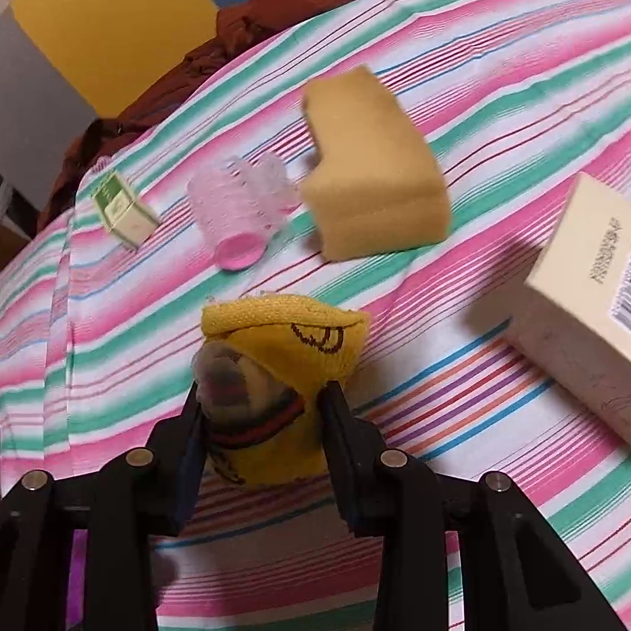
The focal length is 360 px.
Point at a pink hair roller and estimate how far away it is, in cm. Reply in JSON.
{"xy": [240, 215], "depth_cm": 16.5}
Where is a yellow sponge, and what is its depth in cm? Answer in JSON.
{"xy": [374, 169], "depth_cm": 11.8}
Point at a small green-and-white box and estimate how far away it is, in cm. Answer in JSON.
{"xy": [124, 212], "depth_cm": 21.7}
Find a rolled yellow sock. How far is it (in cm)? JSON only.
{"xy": [284, 354], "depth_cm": 10.1}
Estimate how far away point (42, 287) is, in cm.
31.2
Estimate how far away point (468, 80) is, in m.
0.163
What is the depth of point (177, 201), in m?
0.240
